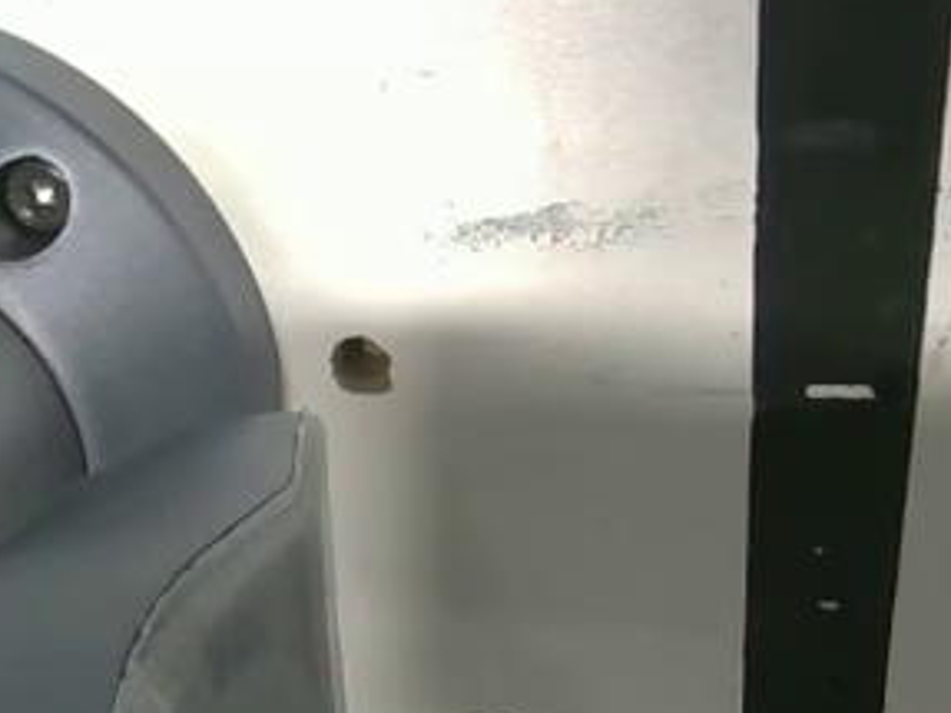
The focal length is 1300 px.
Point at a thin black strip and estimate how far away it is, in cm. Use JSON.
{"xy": [849, 250], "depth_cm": 15.4}
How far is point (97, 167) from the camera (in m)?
0.163
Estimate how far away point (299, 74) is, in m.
0.160
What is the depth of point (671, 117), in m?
0.151
